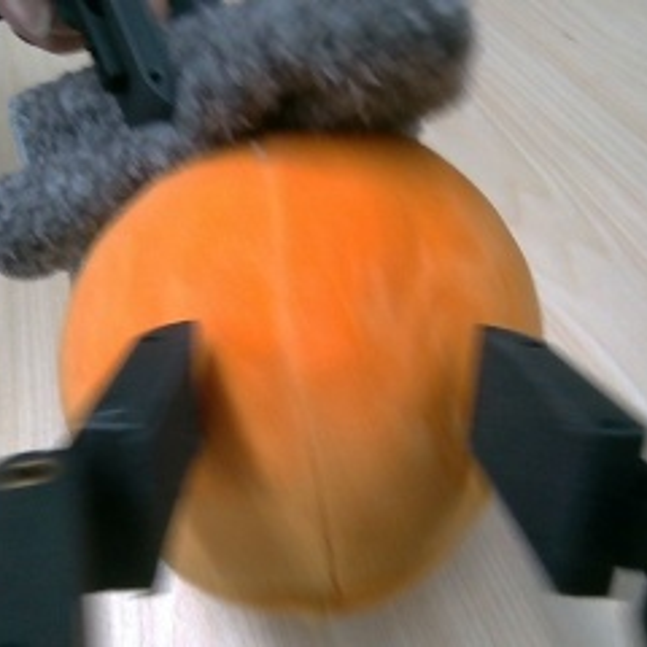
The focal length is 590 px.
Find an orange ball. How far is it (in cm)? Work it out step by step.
Location: (319, 243)
Edge pixels: (179, 170), (448, 551)
Apparent size = sqrt((448 - 179)**2 + (551 - 170)**2) = 466 px
Real size ~ 9.9 cm
Depth = focal length * real size / apparent size = 590 * 9.9 / 466 = 12.5 cm
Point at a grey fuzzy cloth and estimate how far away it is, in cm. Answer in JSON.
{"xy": [314, 66], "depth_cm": 12.6}
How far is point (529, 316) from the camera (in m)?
0.121
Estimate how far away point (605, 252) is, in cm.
23.3
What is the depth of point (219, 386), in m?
0.097
